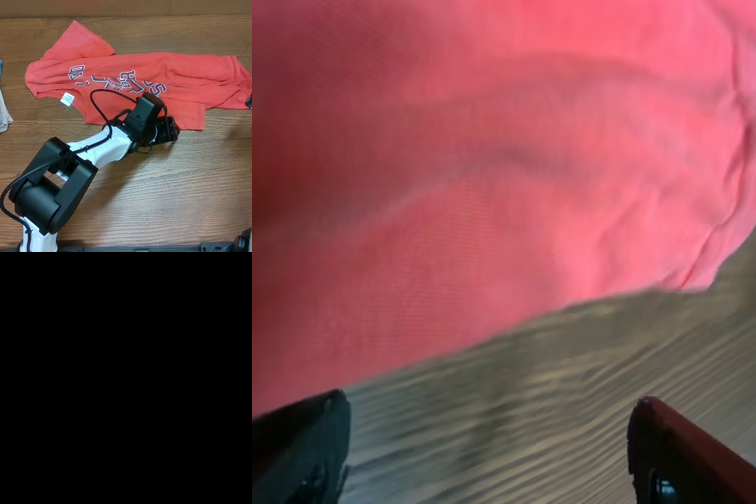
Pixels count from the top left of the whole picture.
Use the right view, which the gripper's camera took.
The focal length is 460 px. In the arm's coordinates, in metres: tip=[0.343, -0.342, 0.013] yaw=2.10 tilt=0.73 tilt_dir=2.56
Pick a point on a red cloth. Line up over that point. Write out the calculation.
Red cloth: pixel (395, 184)
Spot straight below the gripper: (429, 376)
Offset right in the image ≈ -0.009 m
Offset up in the image ≈ 0.047 m
Image right, in the arm's axes = (cos(yaw), sin(yaw)) = (cos(2.10), sin(2.10)) = (-0.505, 0.863)
Image up, in the arm's axes = (-sin(yaw), cos(yaw)) = (-0.863, -0.505)
Move = offset right × image right + offset up × image up = -0.009 × (-0.505, 0.863) + 0.047 × (-0.863, -0.505) = (-0.036, -0.032) m
New position = tip + move = (0.343, -0.342) + (-0.036, -0.032) = (0.307, -0.374) m
Distance to move = √((-0.036)² + (-0.032)²) = 0.048 m
Already lined up (within 0.02 m)? 0.048 ≥ 0.02, so no
